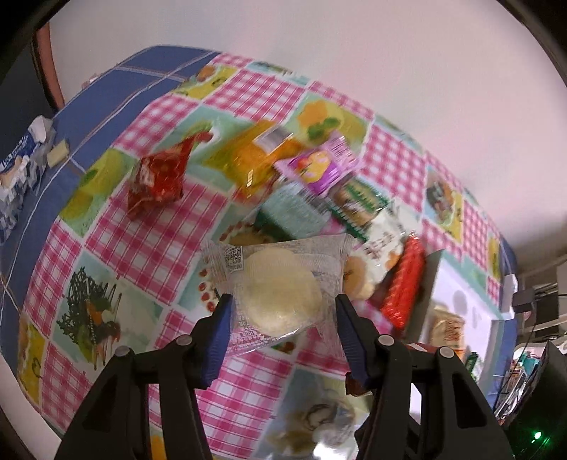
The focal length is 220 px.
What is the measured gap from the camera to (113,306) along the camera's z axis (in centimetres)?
14.9

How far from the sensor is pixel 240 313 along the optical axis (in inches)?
3.83

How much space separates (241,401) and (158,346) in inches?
3.41

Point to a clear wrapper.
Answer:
(279, 293)

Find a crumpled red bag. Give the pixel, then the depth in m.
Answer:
(155, 176), 0.153 m

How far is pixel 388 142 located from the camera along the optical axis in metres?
0.297

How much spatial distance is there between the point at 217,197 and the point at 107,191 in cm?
13.1

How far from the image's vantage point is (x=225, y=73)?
0.277m

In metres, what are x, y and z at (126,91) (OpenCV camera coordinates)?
(-0.265, -0.256, 0.227)

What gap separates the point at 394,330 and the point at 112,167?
377mm

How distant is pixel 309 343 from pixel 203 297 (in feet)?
0.341

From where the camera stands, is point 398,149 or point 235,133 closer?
point 235,133

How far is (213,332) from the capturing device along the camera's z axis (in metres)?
0.079

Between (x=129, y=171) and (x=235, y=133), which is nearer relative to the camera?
(x=129, y=171)

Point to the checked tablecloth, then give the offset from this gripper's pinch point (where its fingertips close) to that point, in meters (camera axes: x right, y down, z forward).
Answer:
(141, 241), offset (-0.133, -0.036, 0.044)

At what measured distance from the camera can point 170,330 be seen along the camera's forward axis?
0.159 meters

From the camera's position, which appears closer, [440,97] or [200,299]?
[200,299]

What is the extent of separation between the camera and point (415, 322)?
0.205 meters

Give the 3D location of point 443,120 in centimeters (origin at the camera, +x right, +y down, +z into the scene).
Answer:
(28.7, -21.8, 26.3)

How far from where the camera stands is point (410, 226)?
26.2cm
